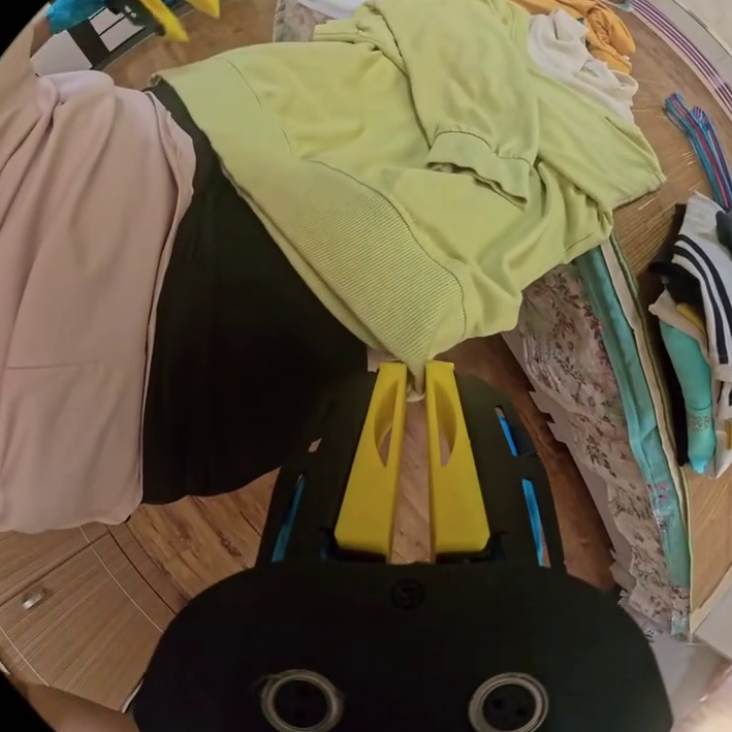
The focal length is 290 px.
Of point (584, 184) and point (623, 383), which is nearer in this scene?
point (584, 184)

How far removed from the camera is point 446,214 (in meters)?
0.206

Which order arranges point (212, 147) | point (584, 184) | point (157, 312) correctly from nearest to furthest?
point (157, 312), point (212, 147), point (584, 184)

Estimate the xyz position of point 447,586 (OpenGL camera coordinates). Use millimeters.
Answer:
(14, -41, -43)

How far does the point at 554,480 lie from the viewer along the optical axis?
2.759 feet

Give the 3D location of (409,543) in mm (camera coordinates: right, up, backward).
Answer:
(131, -595, -858)

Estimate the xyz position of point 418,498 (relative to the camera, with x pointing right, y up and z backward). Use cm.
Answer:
(16.0, -42.2, -85.6)

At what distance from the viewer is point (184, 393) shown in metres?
0.164

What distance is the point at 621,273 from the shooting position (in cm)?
27.8

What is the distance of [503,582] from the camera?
0.137 feet

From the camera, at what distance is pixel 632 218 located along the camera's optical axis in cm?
27.3

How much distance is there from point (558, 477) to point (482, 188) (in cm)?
101.9

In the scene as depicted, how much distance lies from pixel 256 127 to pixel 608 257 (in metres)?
0.425

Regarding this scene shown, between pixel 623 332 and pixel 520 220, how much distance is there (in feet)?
0.765

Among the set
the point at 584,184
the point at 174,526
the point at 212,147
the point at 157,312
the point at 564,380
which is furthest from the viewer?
the point at 174,526

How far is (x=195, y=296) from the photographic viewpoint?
0.162m

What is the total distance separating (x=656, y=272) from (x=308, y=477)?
44.5 cm

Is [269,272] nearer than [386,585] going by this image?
No

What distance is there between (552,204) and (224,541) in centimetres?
120.6

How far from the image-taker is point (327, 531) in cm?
6.2

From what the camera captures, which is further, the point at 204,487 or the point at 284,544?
the point at 204,487

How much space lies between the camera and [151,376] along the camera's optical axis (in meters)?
0.152

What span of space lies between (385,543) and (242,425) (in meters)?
0.156
